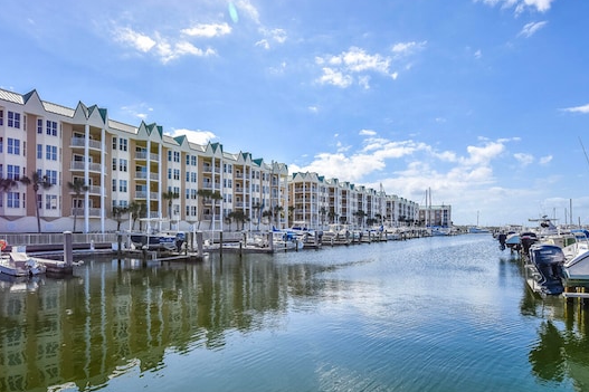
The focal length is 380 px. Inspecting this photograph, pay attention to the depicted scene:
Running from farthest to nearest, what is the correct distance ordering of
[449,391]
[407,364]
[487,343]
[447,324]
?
[447,324], [487,343], [407,364], [449,391]

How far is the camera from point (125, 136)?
54.4 meters

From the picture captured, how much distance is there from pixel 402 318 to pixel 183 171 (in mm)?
53935

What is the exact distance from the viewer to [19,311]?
1692cm

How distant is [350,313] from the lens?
1642 centimetres

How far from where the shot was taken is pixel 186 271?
30787 millimetres

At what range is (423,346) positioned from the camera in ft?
39.1

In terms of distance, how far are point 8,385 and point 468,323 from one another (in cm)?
1486

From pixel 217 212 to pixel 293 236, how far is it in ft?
50.2

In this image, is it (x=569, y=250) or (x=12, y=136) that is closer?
(x=569, y=250)

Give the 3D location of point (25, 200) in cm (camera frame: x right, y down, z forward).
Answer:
(-3019, 54, 4312)

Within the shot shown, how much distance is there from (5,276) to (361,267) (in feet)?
91.8

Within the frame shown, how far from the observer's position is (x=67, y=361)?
10.7m

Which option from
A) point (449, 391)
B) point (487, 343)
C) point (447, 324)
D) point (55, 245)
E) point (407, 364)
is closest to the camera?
point (449, 391)

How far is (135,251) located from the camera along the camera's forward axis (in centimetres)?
3822

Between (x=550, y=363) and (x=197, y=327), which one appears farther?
(x=197, y=327)

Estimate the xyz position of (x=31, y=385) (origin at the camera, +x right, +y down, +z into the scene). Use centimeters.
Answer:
(-632, 458, 914)

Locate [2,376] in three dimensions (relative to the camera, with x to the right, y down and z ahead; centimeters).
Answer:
(-738, 459, 963)

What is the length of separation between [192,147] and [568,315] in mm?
58787

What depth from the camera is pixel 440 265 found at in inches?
1522

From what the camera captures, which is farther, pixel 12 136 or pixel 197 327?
pixel 12 136

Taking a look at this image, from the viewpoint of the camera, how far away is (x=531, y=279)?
24.5 metres

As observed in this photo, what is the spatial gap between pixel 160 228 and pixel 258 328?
145ft
